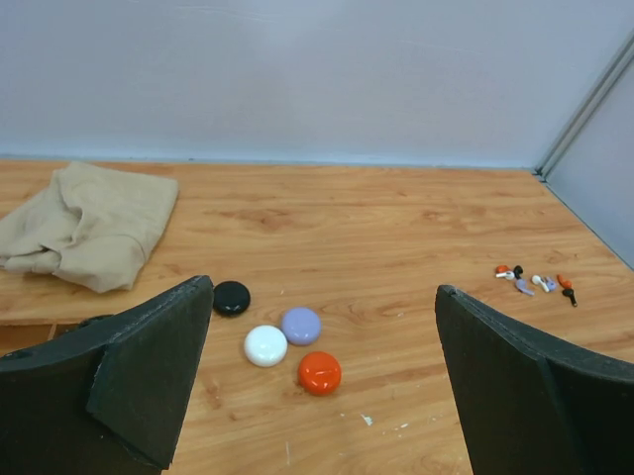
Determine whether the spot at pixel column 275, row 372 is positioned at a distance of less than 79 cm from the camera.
Yes
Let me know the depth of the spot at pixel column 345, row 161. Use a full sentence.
The spot at pixel column 345, row 161 has a depth from the camera of 0.813 m.
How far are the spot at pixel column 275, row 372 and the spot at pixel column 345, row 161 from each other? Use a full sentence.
The spot at pixel column 275, row 372 and the spot at pixel column 345, row 161 sit about 0.501 m from each other.
